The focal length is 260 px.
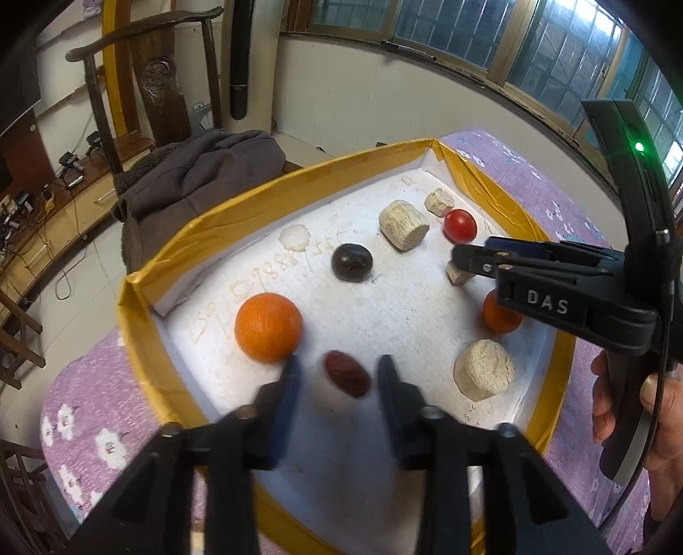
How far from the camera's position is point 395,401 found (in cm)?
8.4

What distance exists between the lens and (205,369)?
0.407 ft

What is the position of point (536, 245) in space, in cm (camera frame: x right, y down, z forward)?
(13.9, -3.4, 14.2)

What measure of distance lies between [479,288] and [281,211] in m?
0.165

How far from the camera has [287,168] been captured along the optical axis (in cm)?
67.2

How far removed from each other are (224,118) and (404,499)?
6.486 feet

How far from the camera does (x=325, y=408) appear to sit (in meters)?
0.129

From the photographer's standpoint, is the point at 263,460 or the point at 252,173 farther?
the point at 252,173

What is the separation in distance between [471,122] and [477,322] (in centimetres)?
123.8

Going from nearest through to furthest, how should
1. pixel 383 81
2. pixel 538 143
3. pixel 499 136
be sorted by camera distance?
pixel 538 143 → pixel 499 136 → pixel 383 81

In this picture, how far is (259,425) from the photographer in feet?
0.233

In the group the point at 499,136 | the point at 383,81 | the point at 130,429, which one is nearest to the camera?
the point at 130,429

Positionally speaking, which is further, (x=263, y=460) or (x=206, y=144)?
(x=206, y=144)

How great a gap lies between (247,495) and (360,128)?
1.665m

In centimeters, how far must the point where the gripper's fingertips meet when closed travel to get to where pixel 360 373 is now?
1.5

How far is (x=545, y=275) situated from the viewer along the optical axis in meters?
0.087

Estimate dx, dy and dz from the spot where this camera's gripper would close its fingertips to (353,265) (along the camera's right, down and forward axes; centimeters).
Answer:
(1.0, -5.2, 2.7)

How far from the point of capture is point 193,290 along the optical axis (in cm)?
14.2

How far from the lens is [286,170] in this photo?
0.670 m

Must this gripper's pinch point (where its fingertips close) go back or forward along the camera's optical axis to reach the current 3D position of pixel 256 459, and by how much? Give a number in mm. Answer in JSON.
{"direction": "back", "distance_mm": 71}

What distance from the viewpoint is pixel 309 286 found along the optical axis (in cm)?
16.3

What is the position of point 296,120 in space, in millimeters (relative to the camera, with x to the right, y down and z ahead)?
(-291, -1240, 1563)

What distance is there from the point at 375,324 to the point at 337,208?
9.9 cm

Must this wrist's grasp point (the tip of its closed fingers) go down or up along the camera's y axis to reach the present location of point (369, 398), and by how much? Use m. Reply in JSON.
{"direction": "down", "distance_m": 0.023}

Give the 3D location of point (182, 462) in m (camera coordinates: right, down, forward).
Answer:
(-0.044, 0.048, 0.053)

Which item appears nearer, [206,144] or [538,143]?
[206,144]

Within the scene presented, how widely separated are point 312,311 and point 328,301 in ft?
0.040
